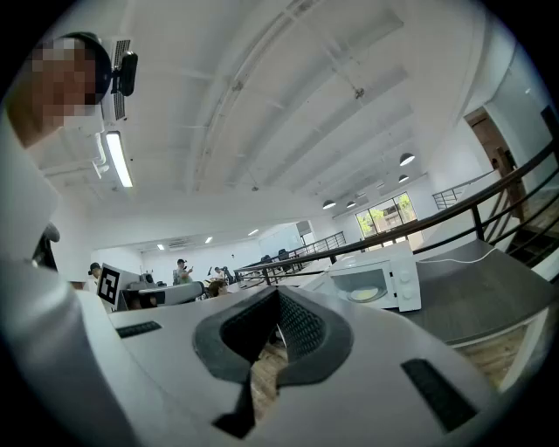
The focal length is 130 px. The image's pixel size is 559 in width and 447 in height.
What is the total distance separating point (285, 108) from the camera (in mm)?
2317

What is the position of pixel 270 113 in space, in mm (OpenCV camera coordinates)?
(-198, -2357, 2352)

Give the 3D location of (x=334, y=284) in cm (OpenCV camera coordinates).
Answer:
(32.6, 36.3, 70.4)

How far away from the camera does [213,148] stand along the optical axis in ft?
8.189

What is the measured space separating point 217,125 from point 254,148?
52.88 inches

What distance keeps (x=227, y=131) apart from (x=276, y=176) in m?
2.571

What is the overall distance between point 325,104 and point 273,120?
1320 millimetres

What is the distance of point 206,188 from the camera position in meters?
3.953

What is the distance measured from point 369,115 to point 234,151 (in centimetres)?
407.2

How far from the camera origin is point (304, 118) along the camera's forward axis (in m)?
2.760

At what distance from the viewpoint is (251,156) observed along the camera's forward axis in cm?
344.5

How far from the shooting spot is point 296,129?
3.075 meters

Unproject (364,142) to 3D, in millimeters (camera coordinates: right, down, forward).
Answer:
(2994, -2818, 3755)

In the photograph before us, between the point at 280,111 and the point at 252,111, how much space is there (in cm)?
61.6

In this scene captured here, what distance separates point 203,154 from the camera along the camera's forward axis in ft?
7.952

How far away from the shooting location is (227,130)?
2456 millimetres

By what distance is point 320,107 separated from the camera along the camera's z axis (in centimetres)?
250.7
